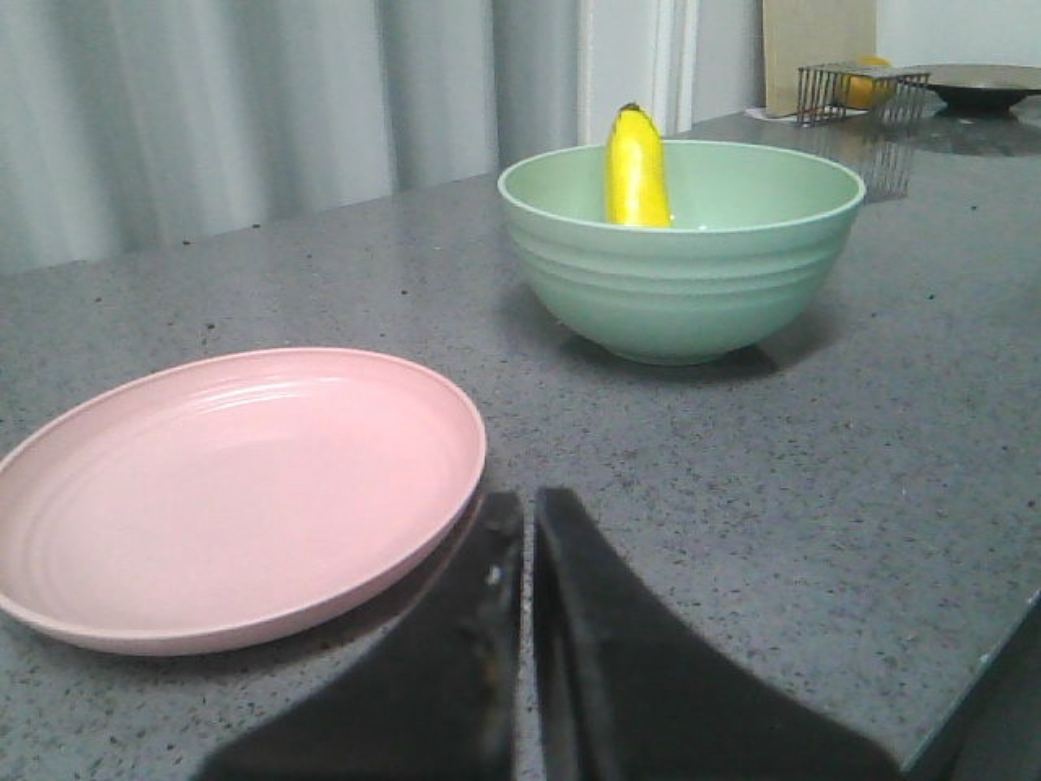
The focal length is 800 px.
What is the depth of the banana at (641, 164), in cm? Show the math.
Actual span ≈ 3.4 cm
Edge pixels: (607, 164), (662, 164)
Span in pixels = 662 - 607 = 55 px
Depth = focal length * actual span / span in pixels = 800 * 3.4 / 55 = 49.5 cm
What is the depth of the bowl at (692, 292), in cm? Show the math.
Actual span ≈ 16.1 cm
Edge pixels: (518, 252), (840, 252)
Span in pixels = 840 - 518 = 322 px
Depth = focal length * actual span / span in pixels = 800 * 16.1 / 322 = 40.0 cm
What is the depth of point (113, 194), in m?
0.643
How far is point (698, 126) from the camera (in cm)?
104.8
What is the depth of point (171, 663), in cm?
26.9
